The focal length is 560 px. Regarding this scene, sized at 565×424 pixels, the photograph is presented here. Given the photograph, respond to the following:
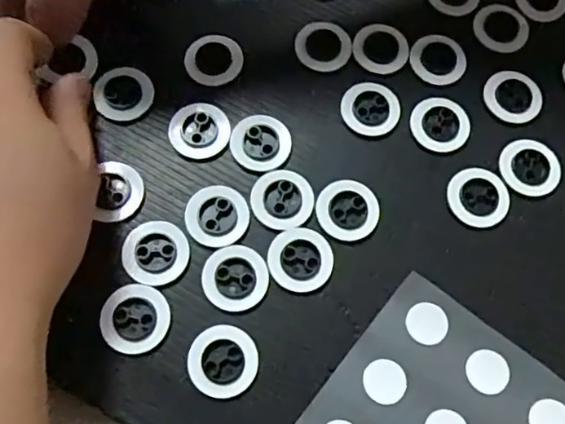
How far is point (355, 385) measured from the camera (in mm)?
231

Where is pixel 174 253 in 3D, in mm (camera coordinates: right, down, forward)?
(-47, 18, 243)

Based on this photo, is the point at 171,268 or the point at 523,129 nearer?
the point at 171,268

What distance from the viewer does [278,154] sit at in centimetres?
26.0

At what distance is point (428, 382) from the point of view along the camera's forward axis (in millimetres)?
232

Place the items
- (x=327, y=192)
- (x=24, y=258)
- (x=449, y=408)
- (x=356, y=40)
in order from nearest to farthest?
(x=24, y=258) < (x=449, y=408) < (x=327, y=192) < (x=356, y=40)

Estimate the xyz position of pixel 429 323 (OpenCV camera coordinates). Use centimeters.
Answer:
(6.3, 4.8, 23.9)

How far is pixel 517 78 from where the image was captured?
27.6 cm

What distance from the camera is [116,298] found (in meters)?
0.234

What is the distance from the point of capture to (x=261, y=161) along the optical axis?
258 millimetres

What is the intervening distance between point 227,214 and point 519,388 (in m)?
0.143

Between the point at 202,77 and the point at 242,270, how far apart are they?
3.88 inches

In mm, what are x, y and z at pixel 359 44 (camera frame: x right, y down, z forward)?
(38, -84, 281)

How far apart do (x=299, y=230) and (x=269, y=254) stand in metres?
0.017

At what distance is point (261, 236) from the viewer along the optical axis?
0.249 meters

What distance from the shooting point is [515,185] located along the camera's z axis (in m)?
0.261

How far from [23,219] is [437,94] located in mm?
194

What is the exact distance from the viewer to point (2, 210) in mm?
179

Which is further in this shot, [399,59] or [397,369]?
[399,59]

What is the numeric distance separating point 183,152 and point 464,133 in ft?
0.436

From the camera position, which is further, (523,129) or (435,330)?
(523,129)

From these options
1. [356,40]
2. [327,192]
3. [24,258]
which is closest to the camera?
[24,258]

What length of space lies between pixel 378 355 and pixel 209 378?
0.071 m
